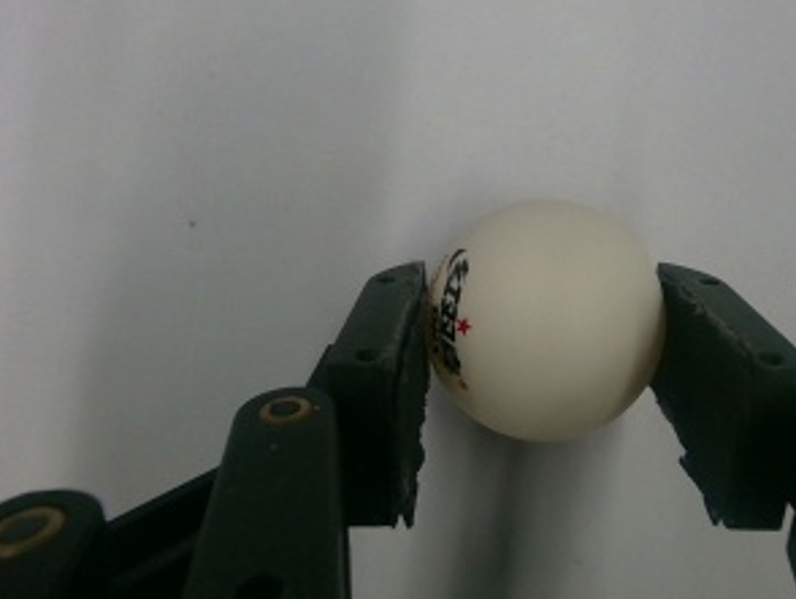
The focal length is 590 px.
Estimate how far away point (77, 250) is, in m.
0.123
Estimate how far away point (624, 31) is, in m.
0.124
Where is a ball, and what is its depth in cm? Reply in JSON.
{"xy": [545, 318], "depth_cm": 7.5}
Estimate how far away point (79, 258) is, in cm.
12.3
